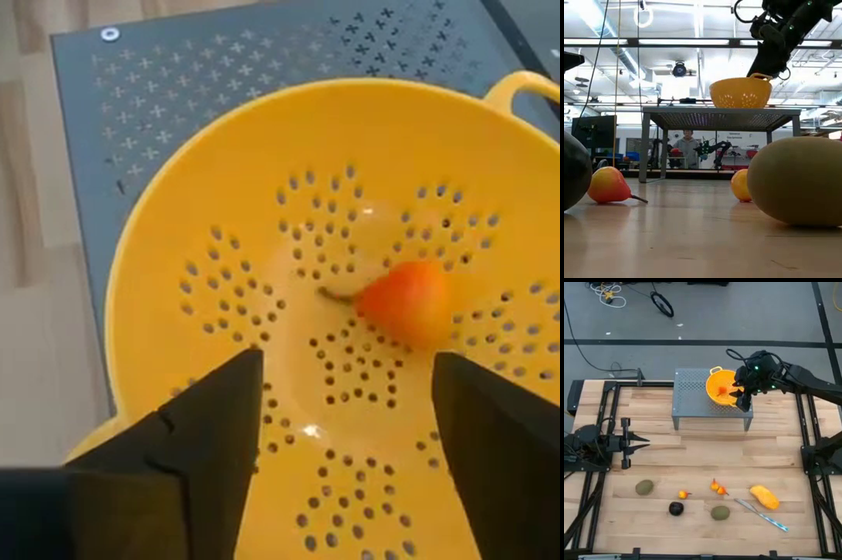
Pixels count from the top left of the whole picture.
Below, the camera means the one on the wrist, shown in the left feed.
Is the yellow colander at (223, 266) left or right of the robot hand?
Answer: left
Give the distance from the end effector fingertips to the small orange-red fruit at (405, 304). Report lengths in inches. Leave out the unit.
Answer: 3.3
Along the approach axis, how far is the yellow colander at (223, 266) ahead of the jaws? Report lengths in inches. Leave out the unit.
Answer: 2.6
